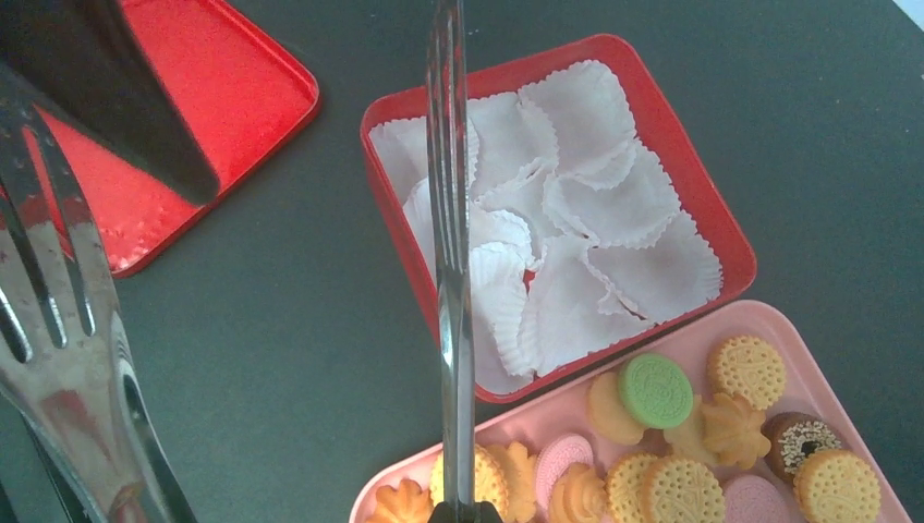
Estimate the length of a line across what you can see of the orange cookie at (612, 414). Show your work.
Real size ≈ 4.0 cm
Edges: (595, 379), (628, 444)
Size in the image = √((628 − 595)² + (444 − 379)²) = 73 px
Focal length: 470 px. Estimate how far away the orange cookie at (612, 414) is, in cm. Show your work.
Depth = focal length × real size / size in the image = 470 × 4.0 / 73 = 25.8 cm
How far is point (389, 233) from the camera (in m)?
0.307
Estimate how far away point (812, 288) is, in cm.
32.9
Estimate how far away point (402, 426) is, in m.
0.276
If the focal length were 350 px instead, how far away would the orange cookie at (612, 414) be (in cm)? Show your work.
Depth = focal length × real size / size in the image = 350 × 4.0 / 73 = 19.2 cm
